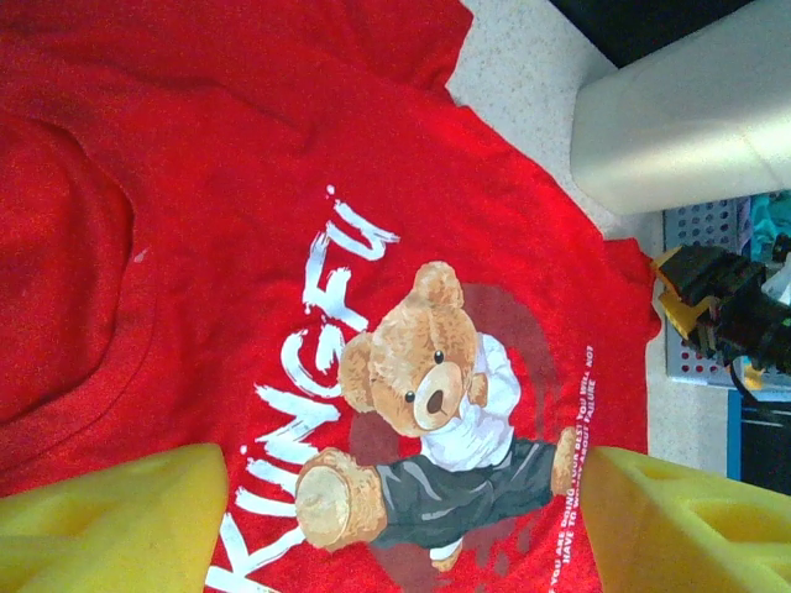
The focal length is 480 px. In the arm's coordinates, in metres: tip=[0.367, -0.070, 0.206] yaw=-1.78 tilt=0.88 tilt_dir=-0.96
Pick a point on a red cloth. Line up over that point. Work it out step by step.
Red cloth: pixel (188, 142)
Going straight down, the gripper lands at: (164, 399)
Error right in the picture ≈ 0.004 m
Error up in the picture ≈ 0.136 m
Picture right, in the arm's axes = (cos(yaw), sin(yaw)) = (cos(-1.78), sin(-1.78)) = (-0.208, -0.978)
Picture up, in the arm's axes = (-sin(yaw), cos(yaw)) = (0.978, -0.208)
Move = error right * picture right + error up * picture up = 0.004 * (-0.208, -0.978) + 0.136 * (0.978, -0.208) = (0.132, -0.032) m
New position = tip + move = (0.367, -0.070) + (0.132, -0.032) = (0.499, -0.102) m
Distance to move = sqrt(0.132^2 + (-0.032)^2) = 0.136 m
Lined up before moving (within 0.02 m)? 0.136 >= 0.02, so no
